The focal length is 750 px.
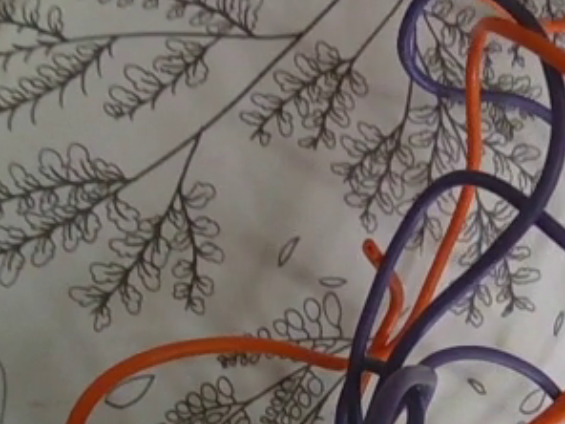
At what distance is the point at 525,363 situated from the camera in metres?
0.11

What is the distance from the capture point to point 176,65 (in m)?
0.11

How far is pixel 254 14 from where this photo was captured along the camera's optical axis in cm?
11.1

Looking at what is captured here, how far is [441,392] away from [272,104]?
0.05 metres

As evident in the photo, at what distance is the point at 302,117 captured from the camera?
0.364 ft

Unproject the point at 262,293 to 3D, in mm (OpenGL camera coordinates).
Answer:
(-3, -12, -108)

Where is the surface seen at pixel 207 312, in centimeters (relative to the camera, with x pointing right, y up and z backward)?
(-1.1, -1.4, -10.7)

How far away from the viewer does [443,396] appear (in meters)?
0.11

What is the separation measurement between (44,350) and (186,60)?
0.04 meters

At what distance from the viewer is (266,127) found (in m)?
0.11

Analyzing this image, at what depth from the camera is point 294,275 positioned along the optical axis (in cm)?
10.9

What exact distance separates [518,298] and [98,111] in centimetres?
6.8

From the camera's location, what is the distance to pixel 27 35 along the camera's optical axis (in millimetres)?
107

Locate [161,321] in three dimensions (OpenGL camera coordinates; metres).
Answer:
(-0.017, -0.015, -0.106)

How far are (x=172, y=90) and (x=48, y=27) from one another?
0.02 meters

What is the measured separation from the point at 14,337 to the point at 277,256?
0.04 meters

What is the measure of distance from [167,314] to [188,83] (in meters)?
0.03

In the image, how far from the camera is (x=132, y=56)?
10.9 cm
